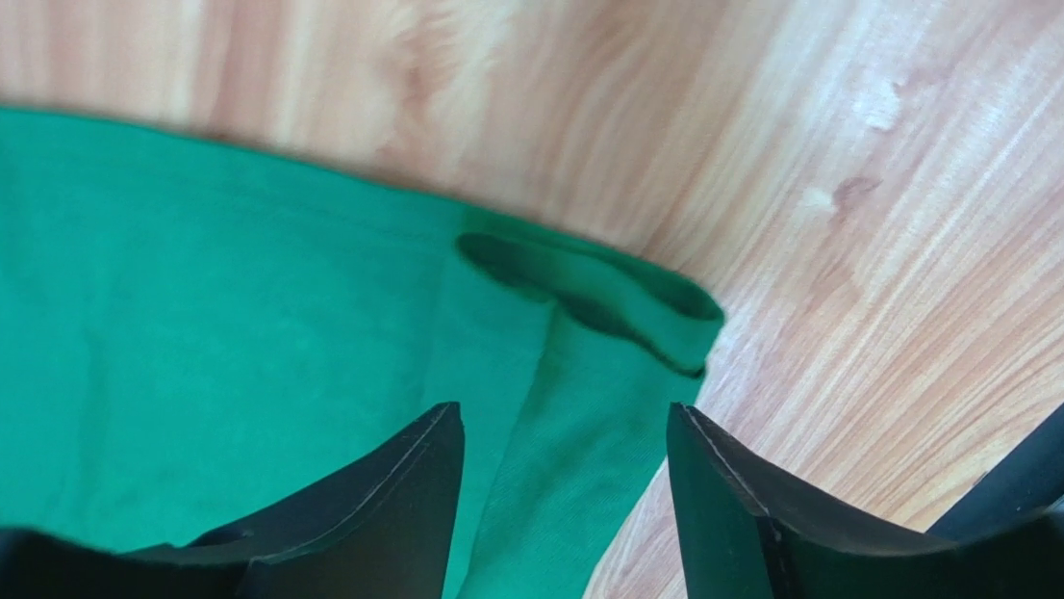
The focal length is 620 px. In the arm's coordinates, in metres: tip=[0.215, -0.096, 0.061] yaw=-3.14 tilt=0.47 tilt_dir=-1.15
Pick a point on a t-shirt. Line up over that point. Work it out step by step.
T-shirt: at (593, 289)
Where the gripper would land: (591, 343)
Gap right in the picture ≈ -0.001 m
Gap up in the picture ≈ 0.016 m
Picture right, in the arm's axes = (cos(yaw), sin(yaw)) = (cos(-3.14), sin(-3.14)) = (-1.000, -0.002)
Picture up, in the arm's axes = (-sin(yaw), cos(yaw)) = (0.002, -1.000)
Move = gap right × picture right + gap up × picture up = -0.001 × (-1.000, -0.002) + 0.016 × (0.002, -1.000) = (0.001, -0.016) m
Target = tip + move = (0.215, -0.096) + (0.001, -0.016) = (0.216, -0.112) m
Distance to move = √(0.001² + (-0.016)²) = 0.016 m
Lined up already (within 0.02 m)? 0.016 < 0.02, so yes
